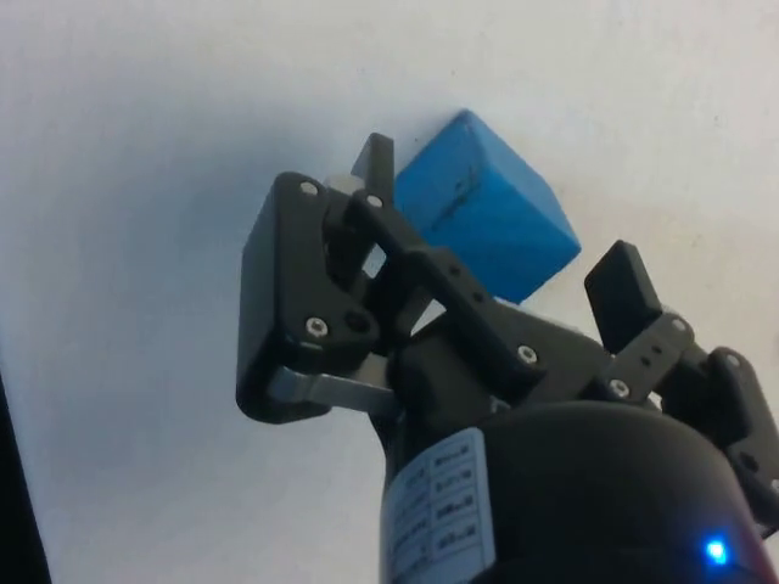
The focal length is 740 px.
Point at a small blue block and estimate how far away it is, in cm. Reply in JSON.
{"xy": [475, 200], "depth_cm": 24.2}
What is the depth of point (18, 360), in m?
0.336
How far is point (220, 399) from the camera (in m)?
0.357
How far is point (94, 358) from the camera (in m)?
0.338
